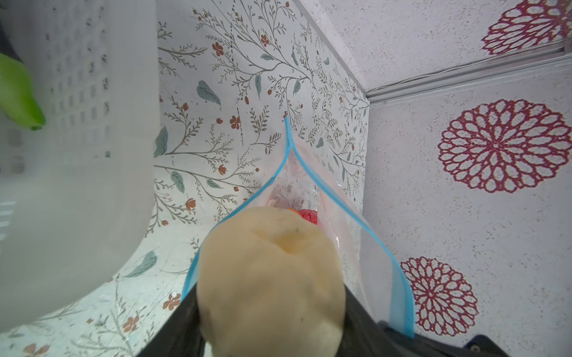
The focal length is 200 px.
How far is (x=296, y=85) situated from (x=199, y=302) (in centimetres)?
34.9

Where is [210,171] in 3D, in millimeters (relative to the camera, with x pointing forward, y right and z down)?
(235, -68, -5)

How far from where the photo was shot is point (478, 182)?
487 mm

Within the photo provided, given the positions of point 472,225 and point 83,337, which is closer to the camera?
point 83,337

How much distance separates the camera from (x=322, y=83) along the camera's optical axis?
0.416 m

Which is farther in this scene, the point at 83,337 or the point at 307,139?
the point at 307,139

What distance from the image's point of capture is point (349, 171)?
525 millimetres

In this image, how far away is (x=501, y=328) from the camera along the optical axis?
43.4 cm

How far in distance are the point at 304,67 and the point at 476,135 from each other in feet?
1.586

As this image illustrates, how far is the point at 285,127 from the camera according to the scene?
0.331 m

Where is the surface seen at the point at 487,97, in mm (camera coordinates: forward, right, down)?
(493, 542, -184)

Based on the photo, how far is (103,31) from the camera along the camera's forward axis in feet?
0.303

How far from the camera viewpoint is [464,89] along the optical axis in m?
0.524

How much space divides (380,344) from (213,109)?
0.236 m

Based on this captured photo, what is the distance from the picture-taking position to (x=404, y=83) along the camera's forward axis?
595 mm

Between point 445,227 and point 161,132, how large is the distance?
2.195ft

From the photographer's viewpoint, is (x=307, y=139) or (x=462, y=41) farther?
(x=462, y=41)

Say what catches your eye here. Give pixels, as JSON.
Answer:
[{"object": "cream ball", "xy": [272, 278]}, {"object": "light blue zipper", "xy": [312, 176]}]
